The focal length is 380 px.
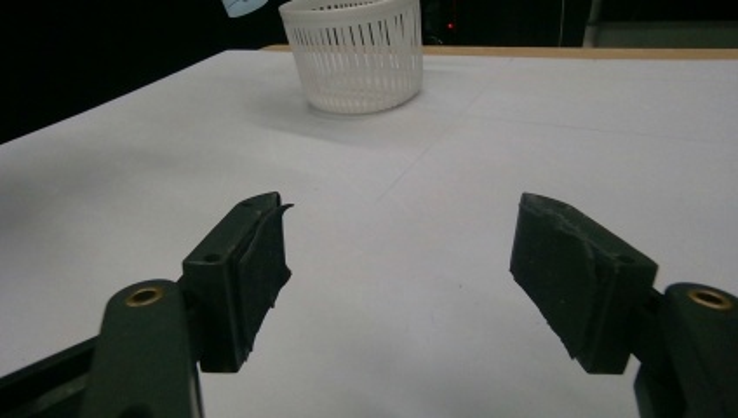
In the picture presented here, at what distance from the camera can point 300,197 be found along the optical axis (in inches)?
10.51

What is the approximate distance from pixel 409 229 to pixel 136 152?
30.8cm

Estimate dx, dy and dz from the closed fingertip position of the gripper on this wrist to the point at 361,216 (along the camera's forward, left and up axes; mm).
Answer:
(126, 13, 2)

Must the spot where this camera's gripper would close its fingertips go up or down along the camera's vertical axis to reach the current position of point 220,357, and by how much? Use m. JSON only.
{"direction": "down", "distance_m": 0.022}

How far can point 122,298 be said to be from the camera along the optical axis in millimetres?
65

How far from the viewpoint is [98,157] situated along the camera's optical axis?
1.257 ft

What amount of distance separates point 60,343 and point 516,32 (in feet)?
5.74

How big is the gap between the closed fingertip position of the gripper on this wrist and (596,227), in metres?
0.05

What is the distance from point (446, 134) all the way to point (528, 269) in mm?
223

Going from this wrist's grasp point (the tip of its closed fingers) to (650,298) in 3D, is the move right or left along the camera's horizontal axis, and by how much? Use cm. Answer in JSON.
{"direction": "right", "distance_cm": 4.3}

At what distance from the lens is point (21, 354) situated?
194 millimetres

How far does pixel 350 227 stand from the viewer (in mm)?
233

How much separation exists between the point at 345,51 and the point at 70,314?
0.863 ft

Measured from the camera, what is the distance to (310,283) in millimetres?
202

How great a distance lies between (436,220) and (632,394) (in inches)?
4.76

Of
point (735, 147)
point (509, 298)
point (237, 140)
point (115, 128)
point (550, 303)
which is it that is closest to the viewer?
point (550, 303)

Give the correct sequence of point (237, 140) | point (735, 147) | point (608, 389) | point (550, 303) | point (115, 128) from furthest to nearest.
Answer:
1. point (115, 128)
2. point (237, 140)
3. point (735, 147)
4. point (608, 389)
5. point (550, 303)

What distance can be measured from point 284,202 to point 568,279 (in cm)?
21.2

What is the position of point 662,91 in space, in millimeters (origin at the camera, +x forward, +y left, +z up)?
(301, -235, 94)

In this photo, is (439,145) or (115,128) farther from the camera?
(115,128)

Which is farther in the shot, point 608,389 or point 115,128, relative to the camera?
point 115,128

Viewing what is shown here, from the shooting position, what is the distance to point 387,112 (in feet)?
1.16

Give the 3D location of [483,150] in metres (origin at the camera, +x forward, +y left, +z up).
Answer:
(0.275, -0.083, 0.042)

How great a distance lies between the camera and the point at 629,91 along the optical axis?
311mm

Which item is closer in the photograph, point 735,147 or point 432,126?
point 735,147

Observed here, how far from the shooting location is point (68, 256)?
25.5cm

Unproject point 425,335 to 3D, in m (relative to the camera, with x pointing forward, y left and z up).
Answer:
(0.166, -0.025, -0.056)
